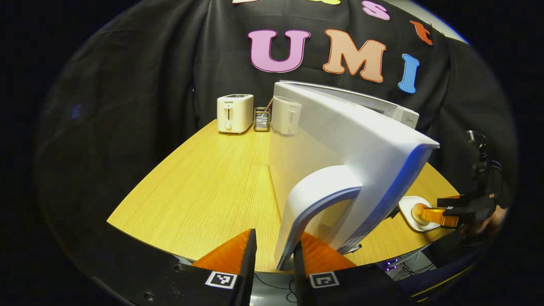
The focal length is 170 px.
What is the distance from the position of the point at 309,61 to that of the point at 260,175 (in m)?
0.654

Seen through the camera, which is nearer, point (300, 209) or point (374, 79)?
point (300, 209)

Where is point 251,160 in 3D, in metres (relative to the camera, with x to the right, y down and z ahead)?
(-0.058, 0.024, 0.456)

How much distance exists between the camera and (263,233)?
0.239 m

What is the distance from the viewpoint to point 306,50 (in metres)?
0.625

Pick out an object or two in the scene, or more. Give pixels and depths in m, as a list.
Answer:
- door handle (312, 200): 0.080 m

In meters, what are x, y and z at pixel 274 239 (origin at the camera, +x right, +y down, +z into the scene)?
(0.003, 0.157, 0.229)

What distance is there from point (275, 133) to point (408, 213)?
1.259 ft

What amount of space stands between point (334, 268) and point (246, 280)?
0.053m

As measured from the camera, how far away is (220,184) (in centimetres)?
35.0

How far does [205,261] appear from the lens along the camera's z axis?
3.01 inches

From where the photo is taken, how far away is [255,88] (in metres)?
0.769

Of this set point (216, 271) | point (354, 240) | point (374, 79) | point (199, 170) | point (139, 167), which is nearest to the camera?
point (216, 271)

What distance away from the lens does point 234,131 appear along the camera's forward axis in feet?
2.001

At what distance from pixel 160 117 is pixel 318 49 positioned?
812mm

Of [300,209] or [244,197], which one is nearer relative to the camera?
[300,209]

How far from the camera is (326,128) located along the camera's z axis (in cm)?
12.2

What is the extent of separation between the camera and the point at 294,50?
637 mm
